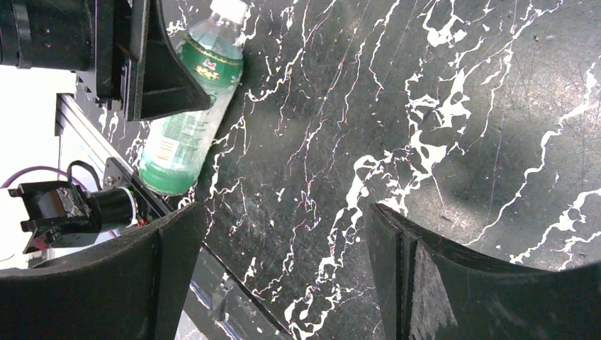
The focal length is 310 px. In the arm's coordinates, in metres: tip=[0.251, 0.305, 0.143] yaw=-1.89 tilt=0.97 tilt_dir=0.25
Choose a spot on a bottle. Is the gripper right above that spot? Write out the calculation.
Bottle: at (209, 49)
Spot straight below the gripper: (383, 180)
Gap right in the picture ≈ -0.139 m
Gap up in the picture ≈ 0.112 m
Picture right, in the arm's axes = (cos(yaw), sin(yaw)) = (cos(-1.89), sin(-1.89)) = (-0.314, -0.949)
Picture up, in the arm's axes = (-sin(yaw), cos(yaw)) = (0.949, -0.314)
Move = gap right × picture right + gap up × picture up = -0.139 × (-0.314, -0.949) + 0.112 × (0.949, -0.314) = (0.150, 0.097) m
Goal = tip + move = (0.251, 0.305) + (0.150, 0.097) = (0.401, 0.402) m
Distance to move = √(0.150² + 0.097²) = 0.179 m
Lined up (within 0.02 m)? 0.179 ≥ 0.02, so no
